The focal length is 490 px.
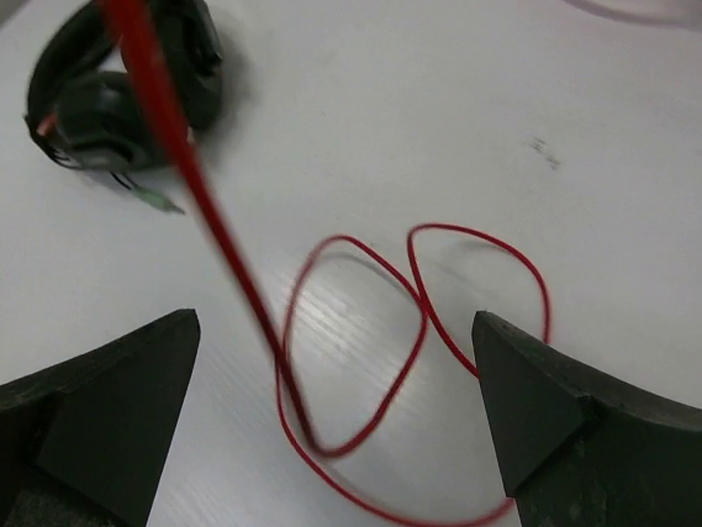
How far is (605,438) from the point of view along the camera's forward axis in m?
0.072

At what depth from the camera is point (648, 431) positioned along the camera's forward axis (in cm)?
6.2

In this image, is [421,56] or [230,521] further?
[421,56]

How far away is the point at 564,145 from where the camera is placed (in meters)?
0.282

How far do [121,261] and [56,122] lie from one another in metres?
0.102

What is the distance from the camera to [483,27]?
33.2cm

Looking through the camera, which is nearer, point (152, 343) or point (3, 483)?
point (3, 483)

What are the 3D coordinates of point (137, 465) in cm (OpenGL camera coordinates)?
(-4.8, -4.6, -10.9)

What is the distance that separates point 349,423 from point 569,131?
0.210 m

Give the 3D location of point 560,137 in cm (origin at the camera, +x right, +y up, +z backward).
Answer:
(12.4, 7.5, -28.5)

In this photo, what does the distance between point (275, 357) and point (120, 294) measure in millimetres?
129

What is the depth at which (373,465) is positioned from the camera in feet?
0.800

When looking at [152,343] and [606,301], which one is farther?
[606,301]

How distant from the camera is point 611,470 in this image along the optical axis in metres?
0.070

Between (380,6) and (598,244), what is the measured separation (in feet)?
0.794

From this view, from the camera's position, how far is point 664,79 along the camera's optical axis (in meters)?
0.281

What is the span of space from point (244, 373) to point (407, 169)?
158 millimetres

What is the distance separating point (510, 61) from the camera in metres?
0.315

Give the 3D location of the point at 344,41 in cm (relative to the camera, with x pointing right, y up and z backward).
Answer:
(-0.5, 16.7, -36.2)

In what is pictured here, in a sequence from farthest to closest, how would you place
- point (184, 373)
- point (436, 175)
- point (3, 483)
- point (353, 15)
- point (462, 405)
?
point (353, 15) → point (436, 175) → point (462, 405) → point (184, 373) → point (3, 483)

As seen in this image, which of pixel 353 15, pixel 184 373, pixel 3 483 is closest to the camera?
pixel 3 483

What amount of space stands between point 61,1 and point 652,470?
0.621 metres

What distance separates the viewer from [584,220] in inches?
10.33
